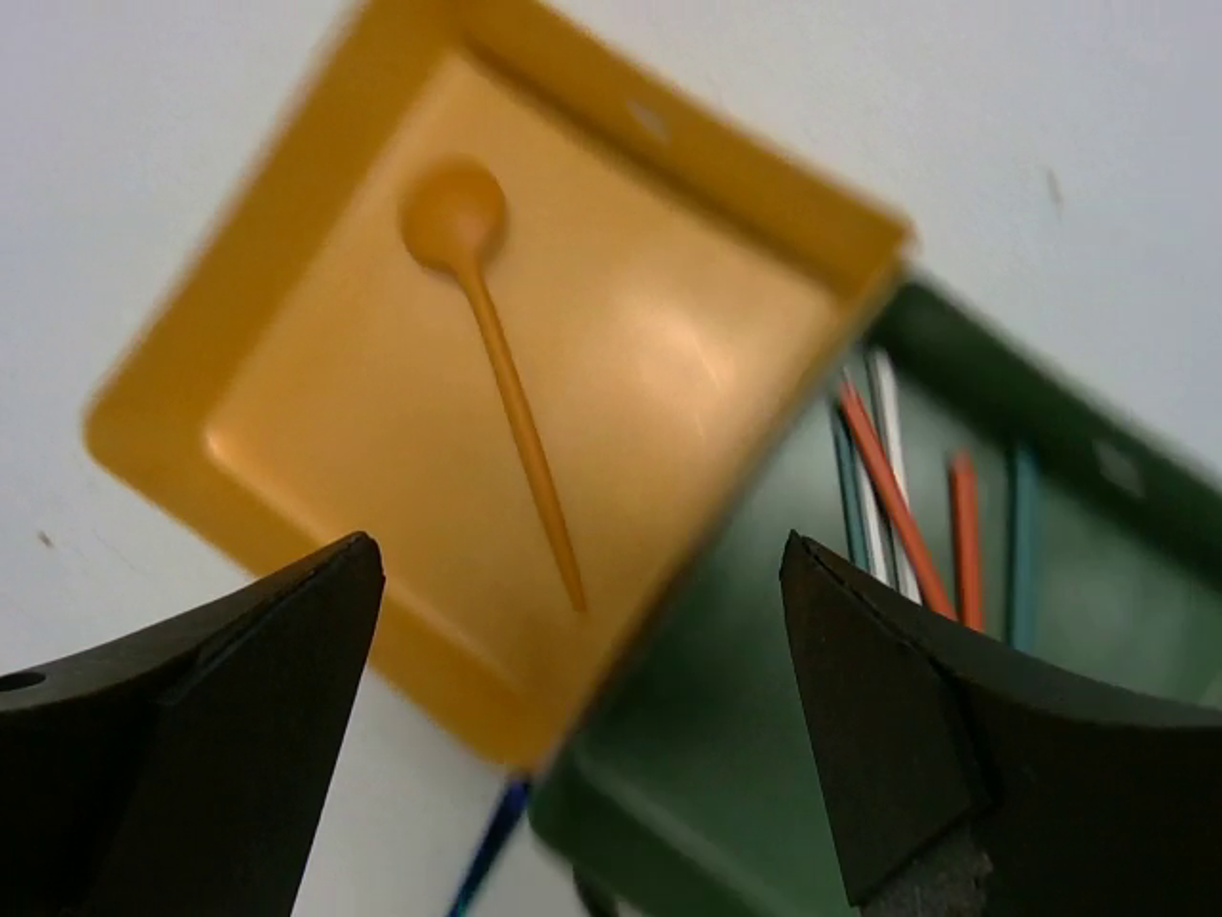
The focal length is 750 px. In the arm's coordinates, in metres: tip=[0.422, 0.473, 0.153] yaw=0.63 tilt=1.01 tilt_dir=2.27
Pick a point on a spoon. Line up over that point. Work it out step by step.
Spoon: pixel (451, 218)
Where the gripper would land: (632, 555)
Offset right in the picture ≈ -0.067 m
Offset up in the picture ≈ 0.124 m
Picture right, in the arm's axes = (cos(yaw), sin(yaw)) = (cos(0.63), sin(0.63)) = (0.808, 0.589)
Picture up, in the arm's axes = (-sin(yaw), cos(yaw)) = (-0.589, 0.808)
Move = offset right × picture right + offset up × picture up = -0.067 × (0.808, 0.589) + 0.124 × (-0.589, 0.808) = (-0.127, 0.061) m
New position = tip + move = (0.422, 0.473) + (-0.127, 0.061) = (0.295, 0.534) m
Length of the move = √((-0.127)² + 0.061²) = 0.141 m
Lined up already (within 0.02 m)? 0.141 ≥ 0.02, so no
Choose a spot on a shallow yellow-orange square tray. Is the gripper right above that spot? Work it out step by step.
Shallow yellow-orange square tray: pixel (308, 400)
Where the gripper would land: (632, 555)
Offset right in the picture ≈ -0.125 m
Offset up in the picture ≈ 0.058 m
Picture right, in the arm's axes = (cos(yaw), sin(yaw)) = (cos(0.63), sin(0.63)) = (0.808, 0.589)
Picture up, in the arm's axes = (-sin(yaw), cos(yaw)) = (-0.589, 0.808)
Move = offset right × picture right + offset up × picture up = -0.125 × (0.808, 0.589) + 0.058 × (-0.589, 0.808) = (-0.135, -0.027) m
New position = tip + move = (0.422, 0.473) + (-0.135, -0.027) = (0.287, 0.446) m
Length of the move = √((-0.135)² + (-0.027)²) = 0.138 m
Lined up (within 0.02 m)? 0.138 ≥ 0.02, so no
